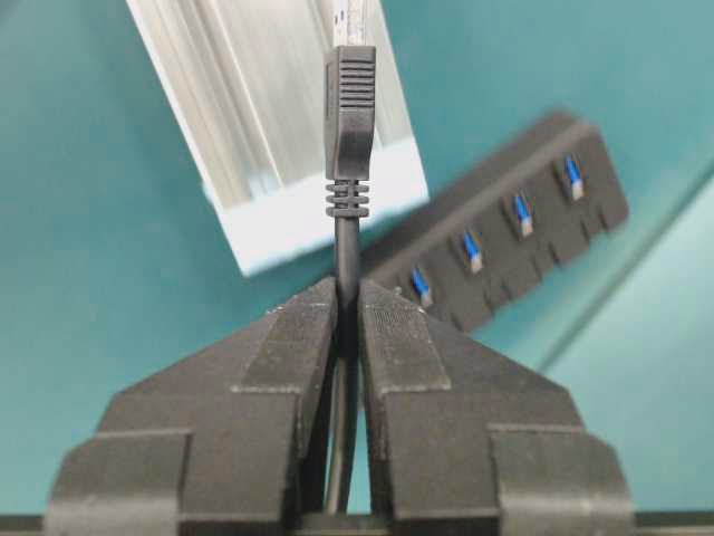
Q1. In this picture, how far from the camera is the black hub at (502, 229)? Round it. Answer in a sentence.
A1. The depth is 10 in.

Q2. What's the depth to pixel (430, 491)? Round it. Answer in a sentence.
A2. It's 3 in away.

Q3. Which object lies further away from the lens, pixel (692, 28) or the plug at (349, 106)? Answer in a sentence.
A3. It's pixel (692, 28).

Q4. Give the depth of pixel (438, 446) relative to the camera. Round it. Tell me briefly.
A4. Close to 3 in.

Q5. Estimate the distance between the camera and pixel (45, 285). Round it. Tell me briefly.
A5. Approximately 9 in.

